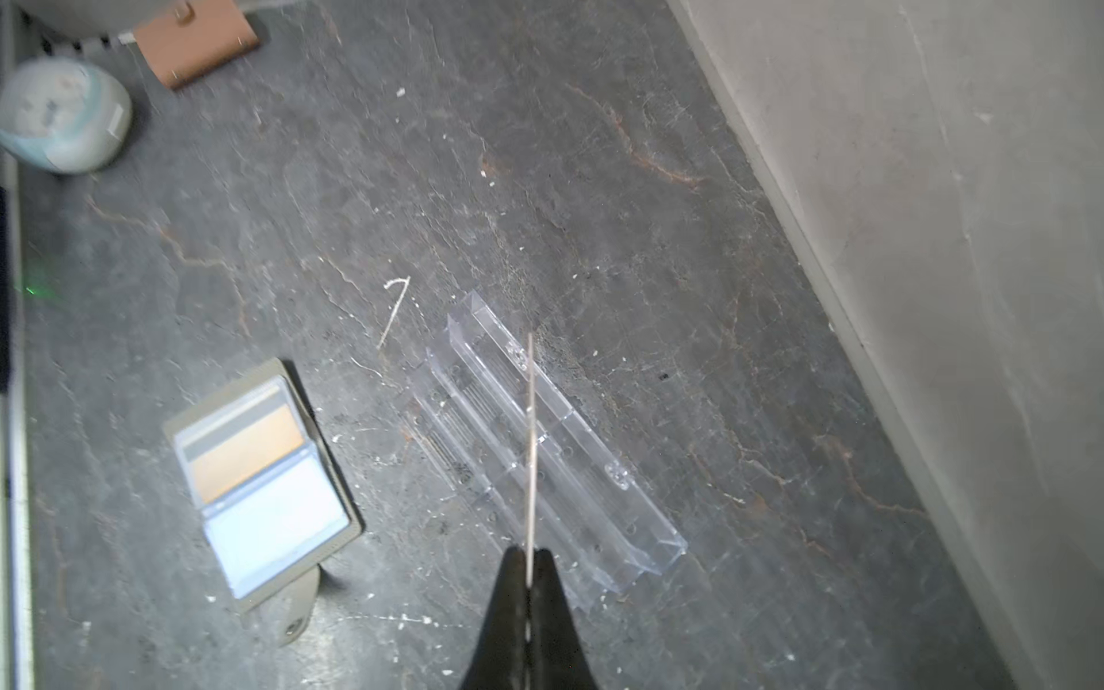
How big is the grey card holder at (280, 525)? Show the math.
Physical span: about 17.6 cm
Edges: (221, 389), (315, 595)
Span in the image = sqrt((315 - 221)^2 + (595 - 389)^2) = 226 px
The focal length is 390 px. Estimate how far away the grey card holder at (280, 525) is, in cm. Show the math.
Distance = focal length * physical span / span in the image = 390 * 17.6 / 226 = 30.4 cm
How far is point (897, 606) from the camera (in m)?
0.31
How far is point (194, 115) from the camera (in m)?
0.39
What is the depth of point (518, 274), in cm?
36.5
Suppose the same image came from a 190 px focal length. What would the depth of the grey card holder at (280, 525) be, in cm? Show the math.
Distance = focal length * physical span / span in the image = 190 * 17.6 / 226 = 14.8 cm
